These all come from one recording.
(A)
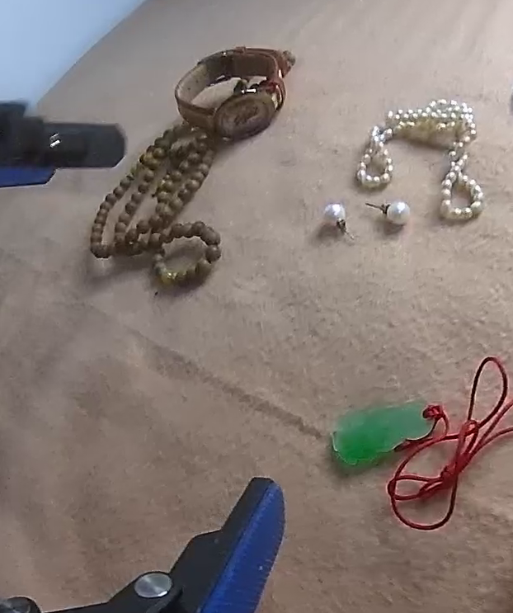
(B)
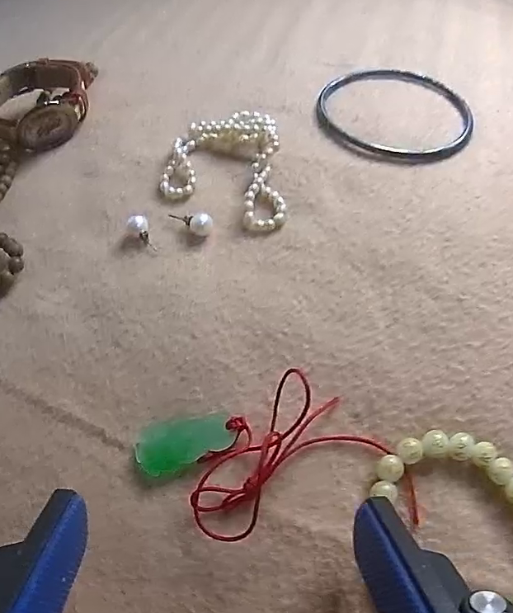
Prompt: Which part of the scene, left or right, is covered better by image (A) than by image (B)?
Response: left

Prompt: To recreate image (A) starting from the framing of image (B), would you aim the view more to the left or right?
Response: left

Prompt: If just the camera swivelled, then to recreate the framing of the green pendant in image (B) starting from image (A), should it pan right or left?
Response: right

